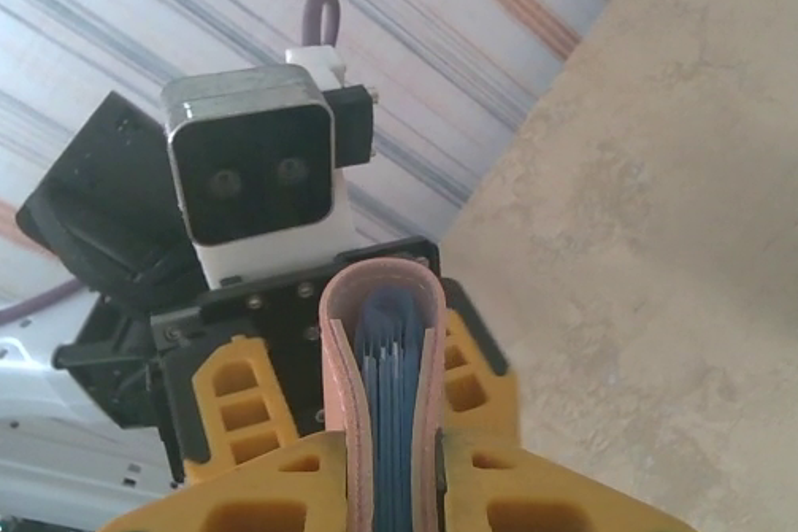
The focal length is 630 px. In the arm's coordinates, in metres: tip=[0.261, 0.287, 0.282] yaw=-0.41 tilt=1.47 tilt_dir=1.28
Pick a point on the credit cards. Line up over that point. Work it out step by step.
Credit cards: pixel (397, 373)
Going straight down, the gripper lands at: (400, 459)
Gap right in the image ≈ 0.007 m
Gap up in the image ≈ 0.009 m
Image right, in the arm's axes = (cos(yaw), sin(yaw)) = (cos(-0.41), sin(-0.41)) = (0.917, -0.399)
Image up, in the arm's axes = (-sin(yaw), cos(yaw)) = (0.399, 0.917)
Move = gap right * image right + gap up * image up = 0.007 * (0.917, -0.399) + 0.009 * (0.399, 0.917) = (0.010, 0.005) m
Goal = tip + move = (0.261, 0.287) + (0.010, 0.005) = (0.271, 0.292) m
Length of the move = sqrt(0.010^2 + 0.005^2) = 0.011 m
Lined up before moving (within 0.02 m)? 0.011 < 0.02, so yes
